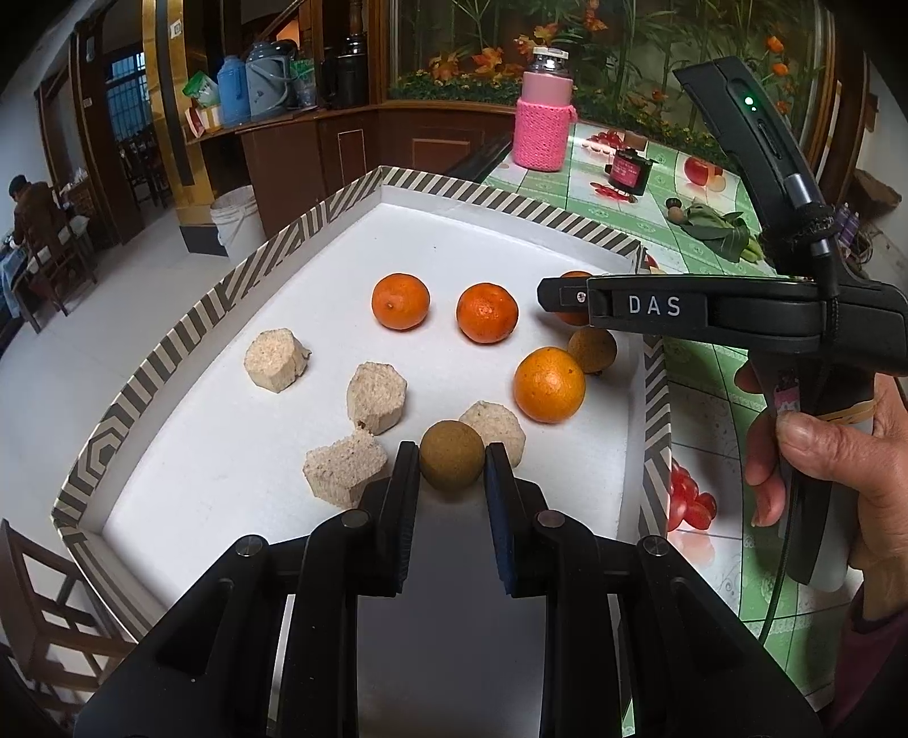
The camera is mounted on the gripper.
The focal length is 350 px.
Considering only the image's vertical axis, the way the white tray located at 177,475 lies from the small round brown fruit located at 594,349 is down.
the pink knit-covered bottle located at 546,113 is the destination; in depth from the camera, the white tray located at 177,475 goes farther
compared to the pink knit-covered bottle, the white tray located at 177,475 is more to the left in this shot.
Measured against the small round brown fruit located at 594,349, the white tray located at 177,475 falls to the left in the image.
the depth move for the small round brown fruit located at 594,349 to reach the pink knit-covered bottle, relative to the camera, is farther
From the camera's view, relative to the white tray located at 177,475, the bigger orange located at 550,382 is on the right.
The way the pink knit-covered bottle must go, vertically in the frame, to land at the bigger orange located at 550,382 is down.
